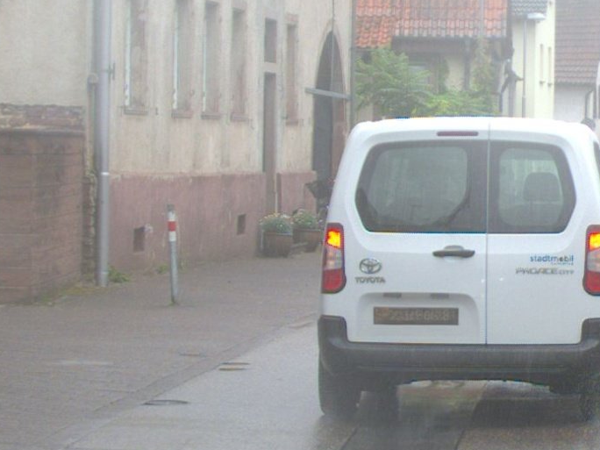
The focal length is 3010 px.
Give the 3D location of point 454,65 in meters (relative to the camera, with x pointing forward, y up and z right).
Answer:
(64.76, 3.43, 3.34)

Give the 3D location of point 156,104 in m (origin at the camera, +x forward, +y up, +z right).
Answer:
(35.68, 1.41, -1.69)

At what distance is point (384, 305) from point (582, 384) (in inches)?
50.6

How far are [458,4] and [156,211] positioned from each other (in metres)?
30.4

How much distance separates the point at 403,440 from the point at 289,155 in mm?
27780

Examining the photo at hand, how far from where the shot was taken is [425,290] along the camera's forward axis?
1712 cm

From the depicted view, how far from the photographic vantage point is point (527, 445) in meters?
16.8

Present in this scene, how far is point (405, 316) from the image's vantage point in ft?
56.2

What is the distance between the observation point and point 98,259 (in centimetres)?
3274

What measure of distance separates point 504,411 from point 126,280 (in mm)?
16821

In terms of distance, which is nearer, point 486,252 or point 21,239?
point 486,252

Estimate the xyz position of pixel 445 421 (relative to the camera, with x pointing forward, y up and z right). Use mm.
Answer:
(17091, -1110, 826)

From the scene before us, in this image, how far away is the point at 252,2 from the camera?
41663mm

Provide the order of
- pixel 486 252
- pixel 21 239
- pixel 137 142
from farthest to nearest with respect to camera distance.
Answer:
pixel 137 142
pixel 21 239
pixel 486 252

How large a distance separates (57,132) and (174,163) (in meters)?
7.35

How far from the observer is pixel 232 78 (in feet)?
135

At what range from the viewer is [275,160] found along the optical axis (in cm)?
4374

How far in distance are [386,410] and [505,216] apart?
135 centimetres

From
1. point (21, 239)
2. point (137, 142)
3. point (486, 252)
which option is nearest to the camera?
point (486, 252)

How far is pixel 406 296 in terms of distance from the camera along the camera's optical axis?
56.2 feet

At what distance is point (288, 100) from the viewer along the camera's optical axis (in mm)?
44802

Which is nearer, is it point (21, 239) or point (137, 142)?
point (21, 239)
